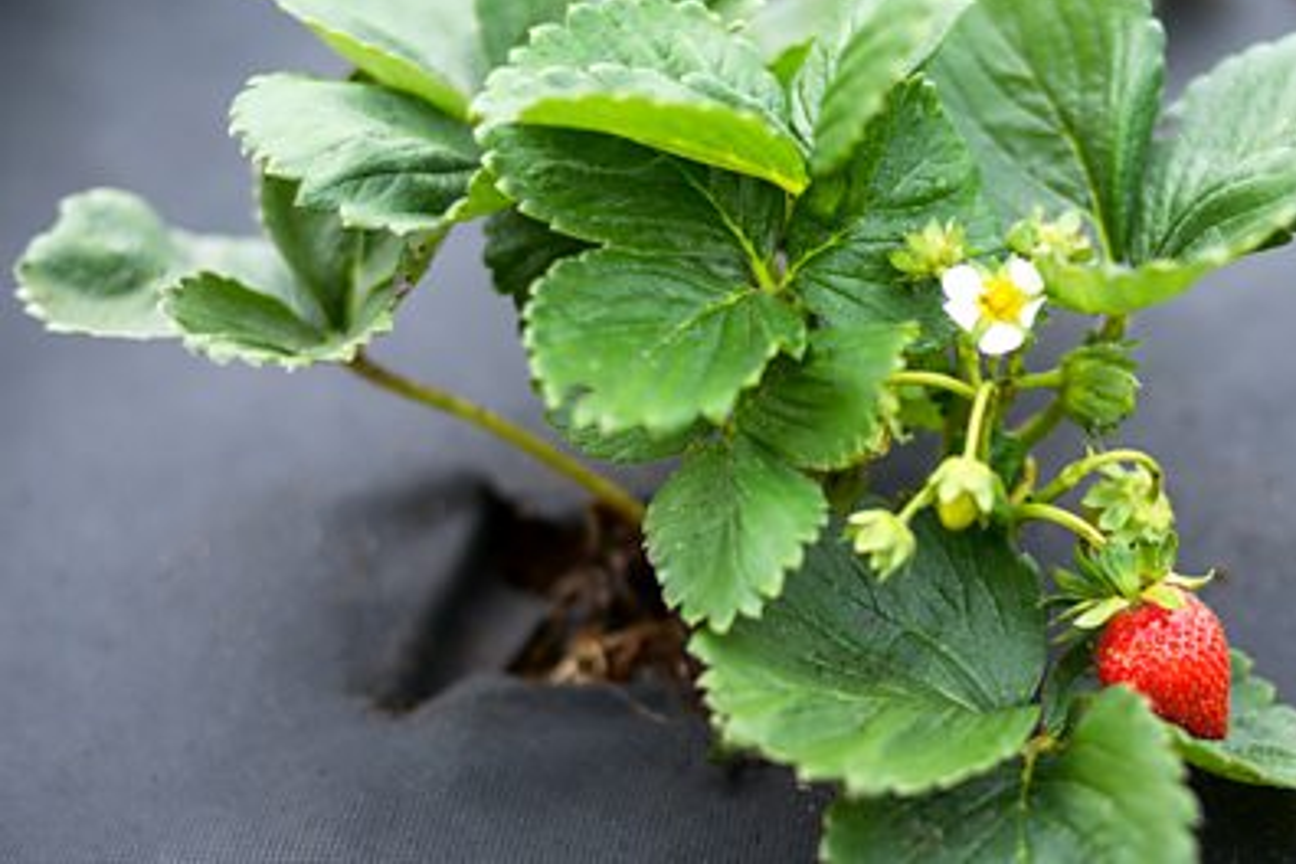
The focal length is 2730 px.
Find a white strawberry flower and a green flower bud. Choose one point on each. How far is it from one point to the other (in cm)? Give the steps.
White strawberry flower: at (993, 302), depth ≈ 60.0 cm
Green flower bud: at (1101, 387), depth ≈ 60.9 cm
Difference in the image plane ≈ 3.1 cm
Depth difference = 60.9 − 60.0 = 0.9 cm
Straight-line distance = √(difference in the image plane² + depth difference²) = √(3.1² + 0.9²) = 3.2 cm
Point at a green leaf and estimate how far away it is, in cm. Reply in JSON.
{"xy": [888, 666], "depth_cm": 60.3}
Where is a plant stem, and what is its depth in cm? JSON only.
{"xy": [505, 433], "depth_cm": 71.9}
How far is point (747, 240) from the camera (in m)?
0.620
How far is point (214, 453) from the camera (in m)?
0.804
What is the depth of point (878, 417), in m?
0.599
